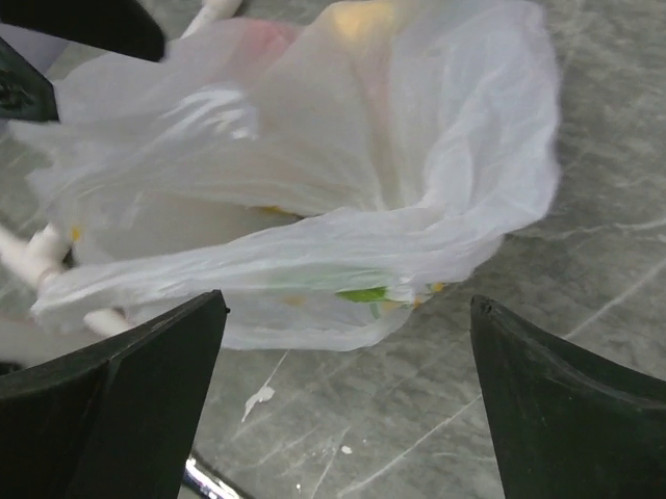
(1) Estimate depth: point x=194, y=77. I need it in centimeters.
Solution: 33.7
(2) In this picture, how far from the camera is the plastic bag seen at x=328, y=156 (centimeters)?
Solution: 27.6
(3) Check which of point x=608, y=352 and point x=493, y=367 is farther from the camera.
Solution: point x=608, y=352
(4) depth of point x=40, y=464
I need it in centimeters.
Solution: 6.9
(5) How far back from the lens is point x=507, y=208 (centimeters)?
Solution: 20.5
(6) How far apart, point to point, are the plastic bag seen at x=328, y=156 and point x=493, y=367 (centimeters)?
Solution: 18.5
